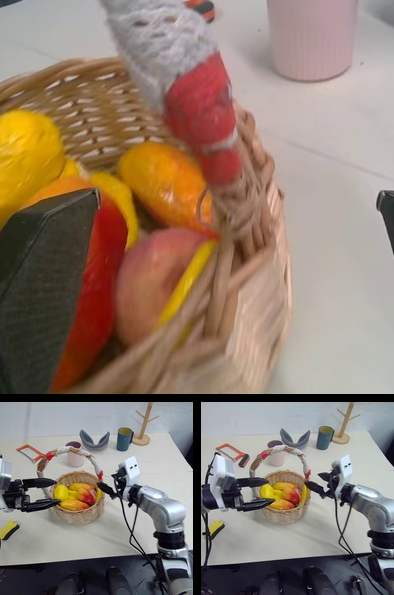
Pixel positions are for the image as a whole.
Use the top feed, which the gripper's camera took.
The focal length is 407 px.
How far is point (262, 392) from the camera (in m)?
0.177
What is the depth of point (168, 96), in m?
0.084
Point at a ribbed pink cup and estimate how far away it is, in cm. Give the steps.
Location: (313, 10)
Opposite edges: (268, 13), (356, 13)
Size in the image = 356 − 268 = 88 px
Real size ≈ 7.1 cm
Distance from the camera = focal length × real size / size in the image = 407 × 7.1 / 88 = 32.8 cm
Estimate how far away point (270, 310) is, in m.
0.144
